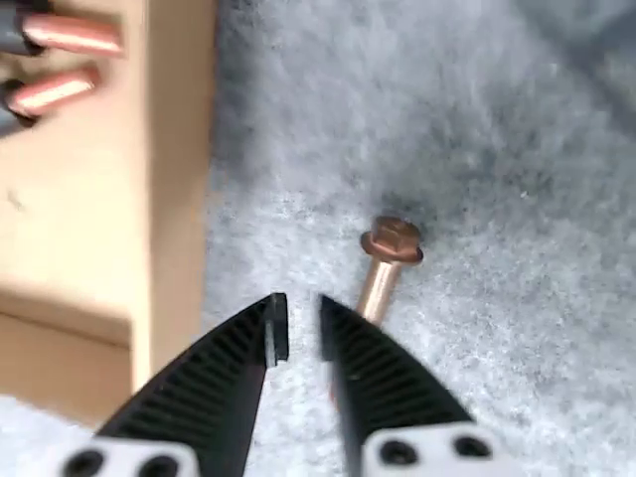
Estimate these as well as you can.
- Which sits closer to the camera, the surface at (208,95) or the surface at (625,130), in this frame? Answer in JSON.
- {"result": "surface at (625,130)"}
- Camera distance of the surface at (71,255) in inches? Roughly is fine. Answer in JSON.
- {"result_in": 8}
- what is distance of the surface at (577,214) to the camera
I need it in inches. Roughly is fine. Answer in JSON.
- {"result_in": 6}
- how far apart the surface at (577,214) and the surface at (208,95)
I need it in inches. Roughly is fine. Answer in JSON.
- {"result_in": 5}
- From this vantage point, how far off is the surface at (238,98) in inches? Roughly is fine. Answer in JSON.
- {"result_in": 6}
